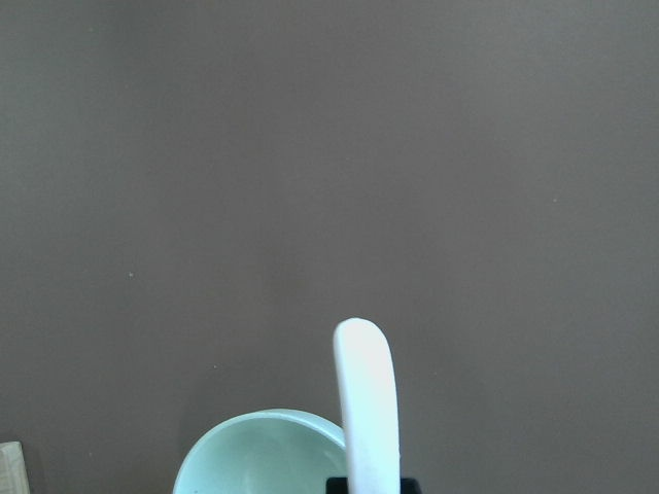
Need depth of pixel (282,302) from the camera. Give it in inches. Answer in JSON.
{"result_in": 12.7}
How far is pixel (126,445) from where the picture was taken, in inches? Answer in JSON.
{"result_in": 14.0}
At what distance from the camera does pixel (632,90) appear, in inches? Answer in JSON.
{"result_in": 10.6}
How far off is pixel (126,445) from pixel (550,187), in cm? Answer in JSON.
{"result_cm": 34.5}
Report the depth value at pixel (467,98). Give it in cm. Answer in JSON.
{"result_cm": 29.3}
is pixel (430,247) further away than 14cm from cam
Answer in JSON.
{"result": true}
